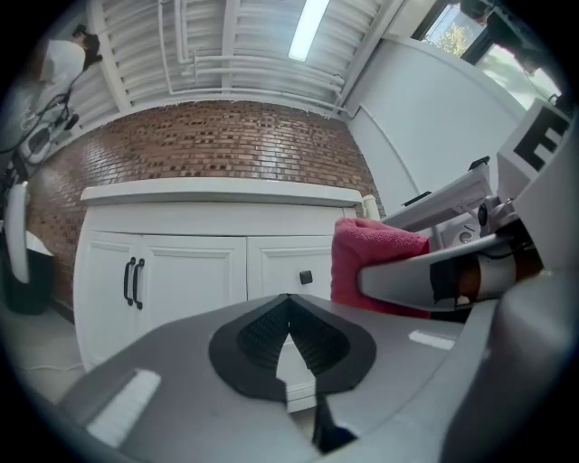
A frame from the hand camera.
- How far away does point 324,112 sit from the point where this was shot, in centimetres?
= 174.4
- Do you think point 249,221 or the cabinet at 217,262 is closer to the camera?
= cabinet at 217,262
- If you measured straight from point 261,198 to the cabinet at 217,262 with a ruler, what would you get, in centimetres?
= 19.3
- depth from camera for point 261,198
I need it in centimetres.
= 34.8
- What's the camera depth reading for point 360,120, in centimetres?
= 149.8
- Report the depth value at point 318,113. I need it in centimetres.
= 168.4
